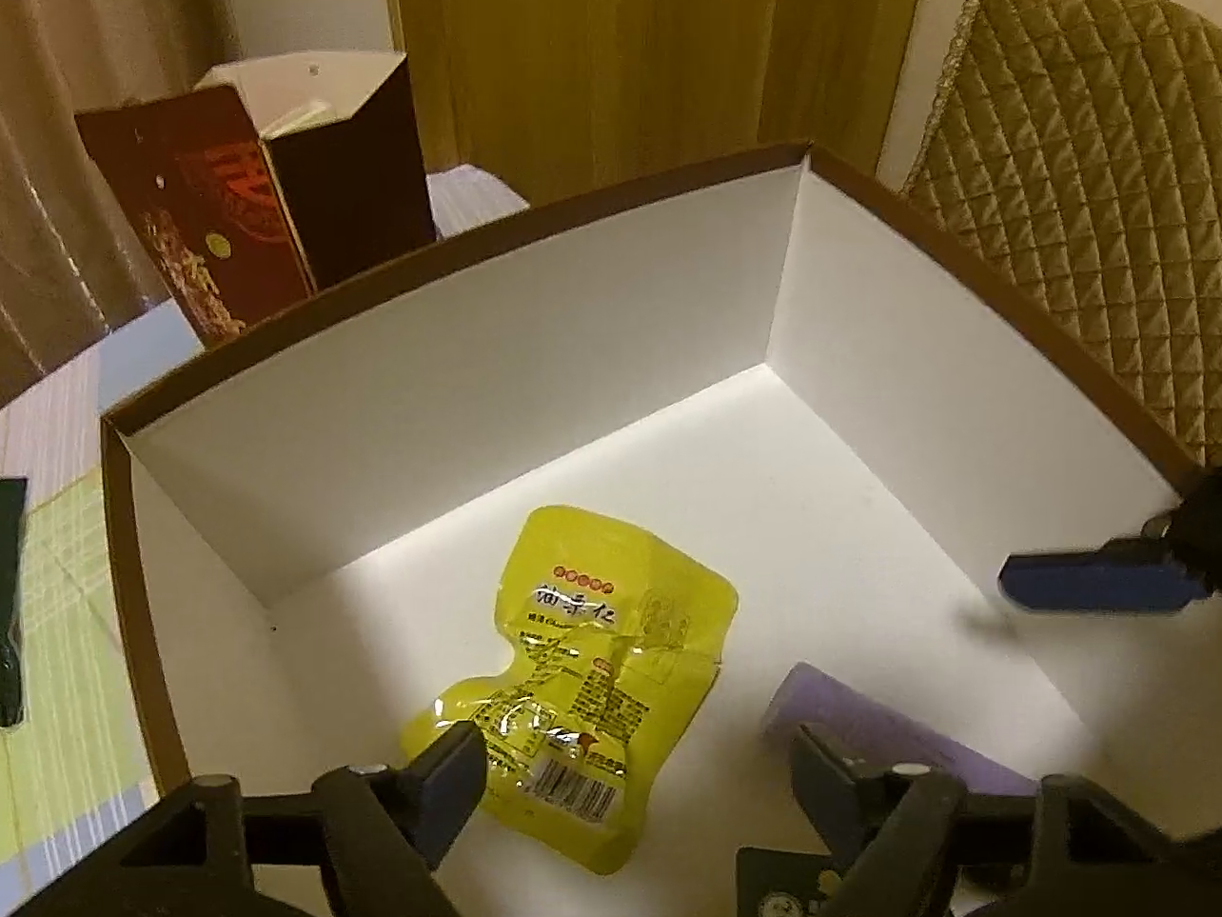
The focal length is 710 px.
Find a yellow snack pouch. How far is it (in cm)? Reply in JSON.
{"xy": [578, 682], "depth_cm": 22.0}
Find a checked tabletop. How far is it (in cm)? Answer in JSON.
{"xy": [54, 720], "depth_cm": 21.8}
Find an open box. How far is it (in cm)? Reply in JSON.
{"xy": [482, 415], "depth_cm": 23.6}
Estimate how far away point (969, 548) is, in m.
0.252
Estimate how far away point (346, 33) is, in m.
0.371
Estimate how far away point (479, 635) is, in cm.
24.5
